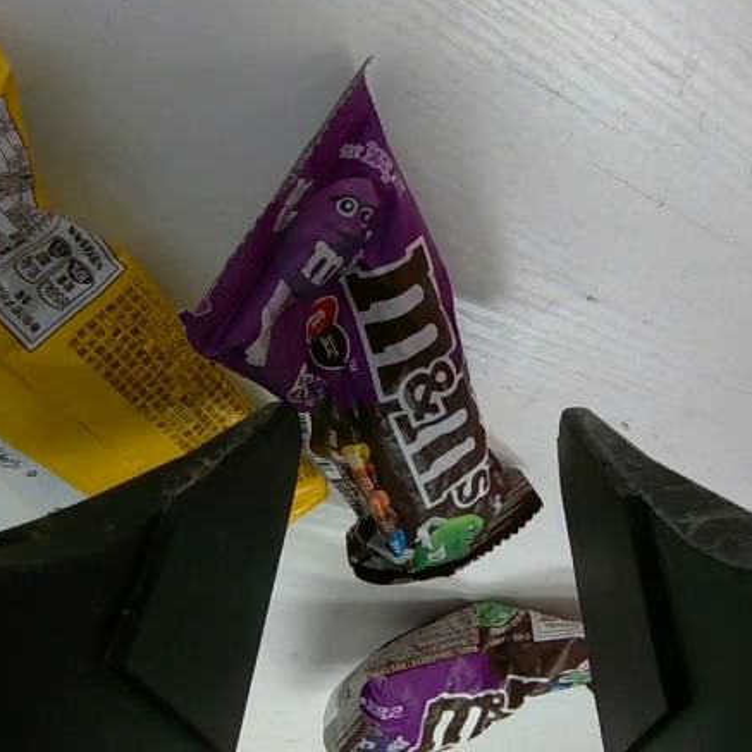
Left or right: which way must the jaws travel to line up with the yellow packet @ x=43, y=331?
left
Horizontal alignment with the purple packet @ x=331, y=308 requires moving which way, left or right?
left
how far forward along the approach axis is the purple packet @ x=331, y=308 relative to the finger tips
Answer in mm.
5 mm
